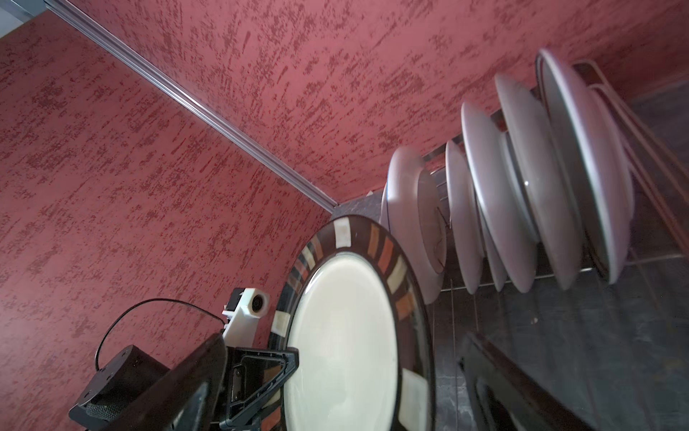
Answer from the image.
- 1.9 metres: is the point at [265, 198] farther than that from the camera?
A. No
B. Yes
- A
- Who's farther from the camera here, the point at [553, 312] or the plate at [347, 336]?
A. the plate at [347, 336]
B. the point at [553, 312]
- B
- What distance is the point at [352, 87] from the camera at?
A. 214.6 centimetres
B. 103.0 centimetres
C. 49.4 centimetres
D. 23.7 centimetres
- C
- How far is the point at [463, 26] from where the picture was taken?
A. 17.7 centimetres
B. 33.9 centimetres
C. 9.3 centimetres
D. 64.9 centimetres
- B
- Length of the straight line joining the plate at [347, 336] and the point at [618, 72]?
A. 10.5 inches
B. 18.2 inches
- B
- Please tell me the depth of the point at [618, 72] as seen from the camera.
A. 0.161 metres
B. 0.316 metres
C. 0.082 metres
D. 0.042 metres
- B
